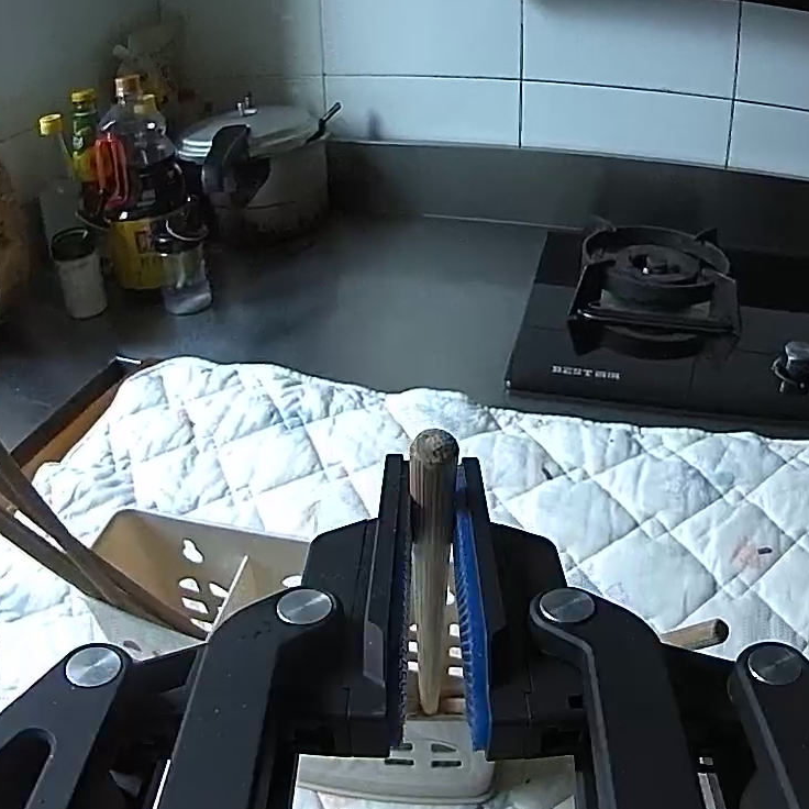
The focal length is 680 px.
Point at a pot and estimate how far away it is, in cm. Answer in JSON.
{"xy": [256, 162], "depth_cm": 89.7}
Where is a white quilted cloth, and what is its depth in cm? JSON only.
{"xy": [794, 544], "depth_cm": 43.1}
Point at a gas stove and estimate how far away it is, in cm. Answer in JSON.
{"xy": [672, 320], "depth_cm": 74.8}
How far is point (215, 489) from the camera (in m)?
0.512
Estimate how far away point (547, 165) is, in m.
1.015
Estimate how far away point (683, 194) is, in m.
0.969
